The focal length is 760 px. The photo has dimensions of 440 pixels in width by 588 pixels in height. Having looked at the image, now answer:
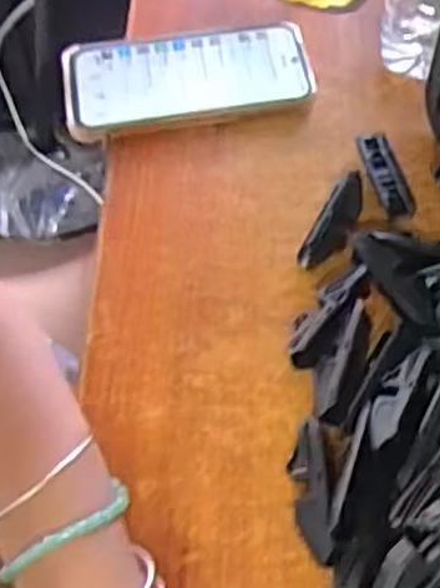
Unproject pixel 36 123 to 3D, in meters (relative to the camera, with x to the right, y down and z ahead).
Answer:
(-0.279, -0.263, 1.203)

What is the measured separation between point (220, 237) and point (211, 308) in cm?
5.0

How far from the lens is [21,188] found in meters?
1.159

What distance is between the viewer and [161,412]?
0.429 meters

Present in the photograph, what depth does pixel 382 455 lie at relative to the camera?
375 millimetres

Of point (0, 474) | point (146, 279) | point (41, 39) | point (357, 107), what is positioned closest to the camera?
point (0, 474)

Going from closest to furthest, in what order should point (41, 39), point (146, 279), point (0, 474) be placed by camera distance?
point (0, 474) < point (146, 279) < point (41, 39)

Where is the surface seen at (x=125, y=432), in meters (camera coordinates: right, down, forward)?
(-0.050, 0.074, 0.427)

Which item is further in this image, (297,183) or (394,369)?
(297,183)

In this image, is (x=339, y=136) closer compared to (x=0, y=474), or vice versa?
(x=0, y=474)

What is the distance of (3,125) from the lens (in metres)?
1.229

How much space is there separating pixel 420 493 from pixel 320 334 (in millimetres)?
109

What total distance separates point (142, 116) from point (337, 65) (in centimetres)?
14.9

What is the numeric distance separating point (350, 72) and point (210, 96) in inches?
4.18

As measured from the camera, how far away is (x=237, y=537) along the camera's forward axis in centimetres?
39.7

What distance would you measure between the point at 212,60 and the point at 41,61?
64.1 centimetres

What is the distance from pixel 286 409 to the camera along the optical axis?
42.6cm

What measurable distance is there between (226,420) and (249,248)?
4.37 inches

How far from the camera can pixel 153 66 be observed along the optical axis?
0.541 metres

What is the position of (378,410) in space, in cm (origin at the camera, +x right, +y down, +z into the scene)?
(8.1, 5.9, 38.7)

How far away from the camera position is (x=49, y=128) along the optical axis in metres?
1.202

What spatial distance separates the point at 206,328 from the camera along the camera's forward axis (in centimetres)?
45.4

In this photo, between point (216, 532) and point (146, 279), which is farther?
point (146, 279)
